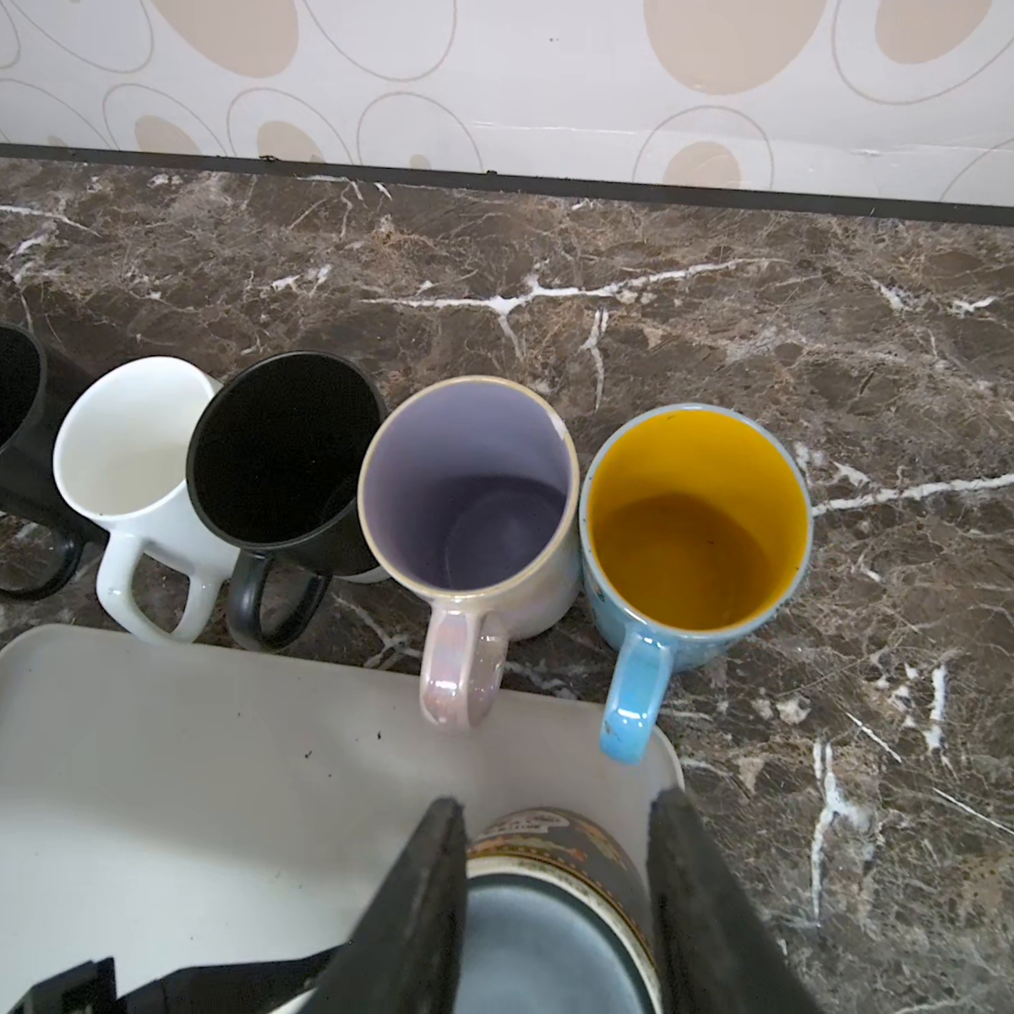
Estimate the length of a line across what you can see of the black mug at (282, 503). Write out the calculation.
Real span ≈ 12.9 cm
Edges: (277, 648), (288, 353)
Span in the image = √((288 − 277)² + (648 − 353)²) = 295 px
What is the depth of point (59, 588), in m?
0.318
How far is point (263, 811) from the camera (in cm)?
28.9
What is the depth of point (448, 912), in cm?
7.9
